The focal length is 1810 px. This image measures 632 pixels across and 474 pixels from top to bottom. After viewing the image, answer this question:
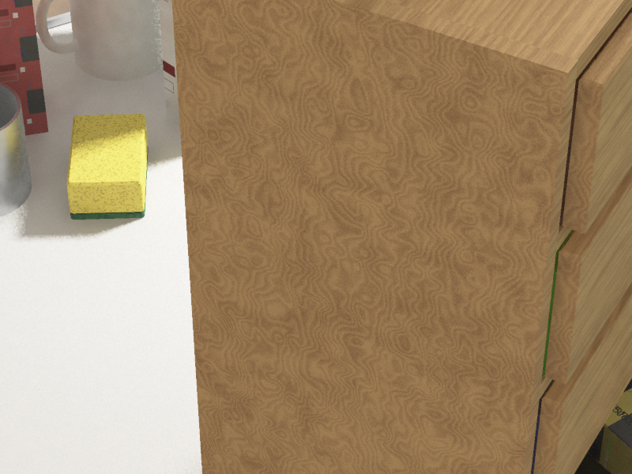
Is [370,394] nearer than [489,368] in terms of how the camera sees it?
No

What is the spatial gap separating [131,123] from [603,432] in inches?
23.06

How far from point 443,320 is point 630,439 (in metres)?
0.26

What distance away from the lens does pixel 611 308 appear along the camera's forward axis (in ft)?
3.19

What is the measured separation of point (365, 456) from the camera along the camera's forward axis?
1.03m

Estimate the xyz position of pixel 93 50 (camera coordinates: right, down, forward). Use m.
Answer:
(-0.205, -0.171, 1.665)

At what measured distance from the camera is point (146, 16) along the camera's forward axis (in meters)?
1.65

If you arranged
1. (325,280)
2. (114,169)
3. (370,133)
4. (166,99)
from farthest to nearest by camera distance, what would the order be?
(166,99), (114,169), (325,280), (370,133)

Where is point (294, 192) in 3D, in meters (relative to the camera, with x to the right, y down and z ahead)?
(-0.011, -0.023, 0.927)

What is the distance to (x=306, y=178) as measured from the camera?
0.92 meters

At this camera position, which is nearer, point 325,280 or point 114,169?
point 325,280

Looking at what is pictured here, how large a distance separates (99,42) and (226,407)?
668mm

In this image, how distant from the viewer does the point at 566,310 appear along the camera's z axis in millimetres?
903

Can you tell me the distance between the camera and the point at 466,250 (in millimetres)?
889

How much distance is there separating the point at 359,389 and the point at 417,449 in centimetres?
4.7

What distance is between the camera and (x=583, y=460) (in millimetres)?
1169

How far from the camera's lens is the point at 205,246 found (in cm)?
98.9
